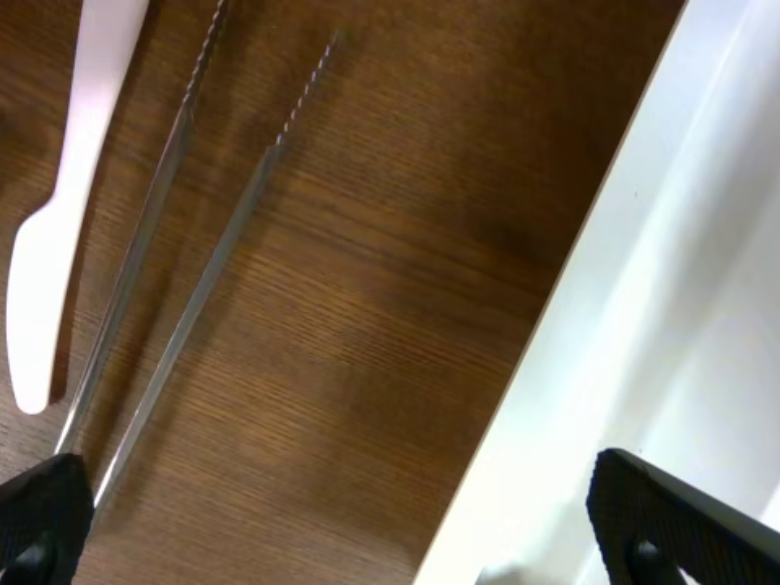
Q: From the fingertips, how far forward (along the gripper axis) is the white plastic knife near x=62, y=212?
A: The approach depth from the fingertips to the white plastic knife near x=62, y=212 is about 11.7 centimetres.
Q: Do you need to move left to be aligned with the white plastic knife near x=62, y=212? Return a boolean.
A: True
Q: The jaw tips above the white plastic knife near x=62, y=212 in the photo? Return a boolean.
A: False.
